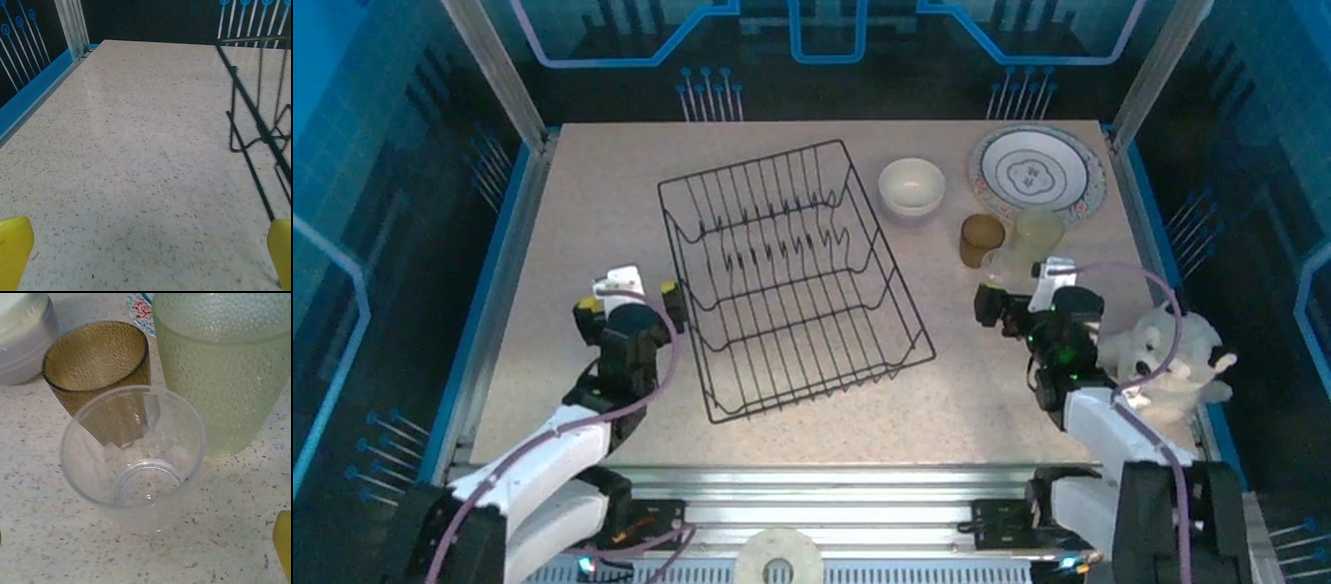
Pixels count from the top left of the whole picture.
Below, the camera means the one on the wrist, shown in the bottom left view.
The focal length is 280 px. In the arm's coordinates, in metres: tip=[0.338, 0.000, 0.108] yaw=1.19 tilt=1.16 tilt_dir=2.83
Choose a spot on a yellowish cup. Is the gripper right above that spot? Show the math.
Yellowish cup: pixel (236, 351)
Where the gripper would land: (161, 581)
Gap right in the picture: about 0.047 m
Gap up in the picture: about 0.066 m
Picture right, in the arm's axes = (cos(yaw), sin(yaw)) = (cos(1.19), sin(1.19)) = (0.372, 0.928)
Picture up, in the arm's axes = (-sin(yaw), cos(yaw)) = (-0.928, 0.372)
Move = gap right * picture right + gap up * picture up = 0.047 * (0.372, 0.928) + 0.066 * (-0.928, 0.372) = (-0.044, 0.068) m
Goal = tip + move = (0.338, 0.000) + (-0.044, 0.068) = (0.294, 0.068) m
Length of the move = sqrt((-0.044)^2 + 0.068^2) = 0.081 m
Lined up (within 0.02 m)? 0.081 >= 0.02, so no
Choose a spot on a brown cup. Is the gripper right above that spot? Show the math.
Brown cup: pixel (97, 368)
Where the gripper would land: (161, 581)
Gap right in the picture: about -0.036 m
Gap up in the picture: about 0.142 m
Picture right, in the arm's axes = (cos(yaw), sin(yaw)) = (cos(1.19), sin(1.19)) = (0.372, 0.928)
Picture up, in the arm's axes = (-sin(yaw), cos(yaw)) = (-0.928, 0.372)
Move = gap right * picture right + gap up * picture up = -0.036 * (0.372, 0.928) + 0.142 * (-0.928, 0.372) = (-0.145, 0.019) m
Goal = tip + move = (0.338, 0.000) + (-0.145, 0.019) = (0.193, 0.019) m
Length of the move = sqrt((-0.145)^2 + 0.019^2) = 0.146 m
Lined up (within 0.02 m)? 0.146 >= 0.02, so no
